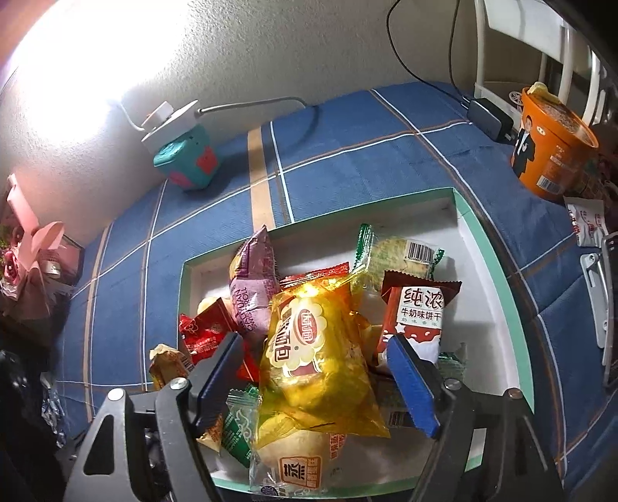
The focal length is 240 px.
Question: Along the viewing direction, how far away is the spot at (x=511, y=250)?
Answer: roughly 6.8 inches

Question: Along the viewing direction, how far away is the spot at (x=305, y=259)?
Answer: roughly 8.9 inches

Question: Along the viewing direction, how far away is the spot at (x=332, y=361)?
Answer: roughly 4.1 inches

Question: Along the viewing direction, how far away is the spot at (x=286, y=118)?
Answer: roughly 13.9 inches

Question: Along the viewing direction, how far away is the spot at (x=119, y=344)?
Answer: roughly 10.1 inches

